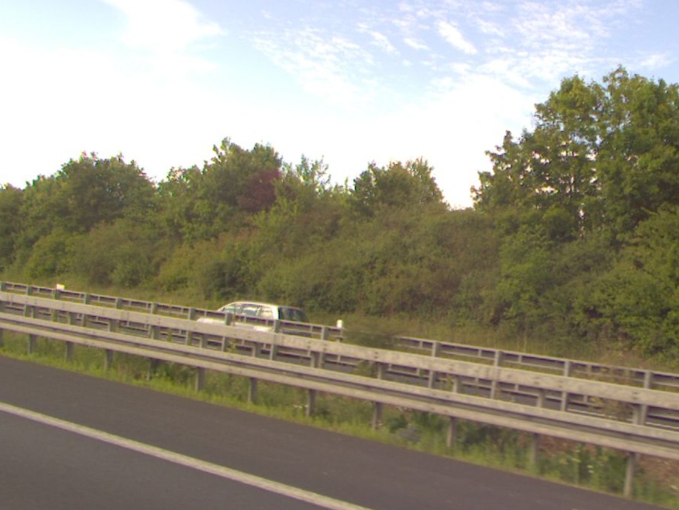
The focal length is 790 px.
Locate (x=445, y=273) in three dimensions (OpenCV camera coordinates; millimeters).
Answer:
(5285, 813, 39182)

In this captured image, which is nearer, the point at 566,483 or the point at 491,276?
the point at 566,483

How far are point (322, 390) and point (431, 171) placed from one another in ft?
143

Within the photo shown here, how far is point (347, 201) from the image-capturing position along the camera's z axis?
1992 inches

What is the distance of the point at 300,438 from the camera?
10036 millimetres

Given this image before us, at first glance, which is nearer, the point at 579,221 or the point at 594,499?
the point at 594,499

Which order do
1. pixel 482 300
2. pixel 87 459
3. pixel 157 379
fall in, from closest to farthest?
pixel 87 459 < pixel 157 379 < pixel 482 300

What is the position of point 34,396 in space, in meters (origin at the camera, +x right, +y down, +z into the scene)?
(-3.97, 1.84, 11.31)

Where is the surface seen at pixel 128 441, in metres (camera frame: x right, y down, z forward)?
(-2.14, 1.87, 8.58)

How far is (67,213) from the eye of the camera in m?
75.1

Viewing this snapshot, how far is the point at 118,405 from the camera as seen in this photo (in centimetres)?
1134

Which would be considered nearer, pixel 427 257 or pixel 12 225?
pixel 427 257

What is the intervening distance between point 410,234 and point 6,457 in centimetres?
3866

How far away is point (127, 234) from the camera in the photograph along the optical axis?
2564 inches

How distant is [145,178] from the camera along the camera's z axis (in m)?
74.4

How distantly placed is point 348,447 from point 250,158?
52865mm

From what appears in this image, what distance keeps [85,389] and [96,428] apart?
364 centimetres

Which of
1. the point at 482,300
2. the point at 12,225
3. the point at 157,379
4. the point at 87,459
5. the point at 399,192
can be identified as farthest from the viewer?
the point at 12,225

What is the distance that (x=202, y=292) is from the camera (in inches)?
2120

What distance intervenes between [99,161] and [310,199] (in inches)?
1096

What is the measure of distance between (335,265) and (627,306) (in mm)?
17774

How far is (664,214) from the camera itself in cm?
3189

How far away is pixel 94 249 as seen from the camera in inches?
2563
